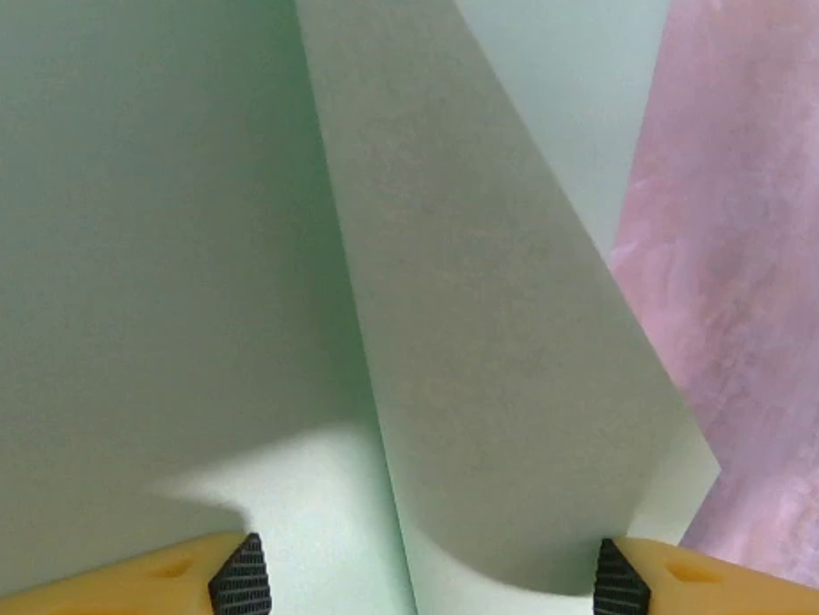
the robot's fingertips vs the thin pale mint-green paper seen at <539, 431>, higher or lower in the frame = Lower.
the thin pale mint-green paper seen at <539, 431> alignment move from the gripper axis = Right by 0.5in, up by 0.8in.
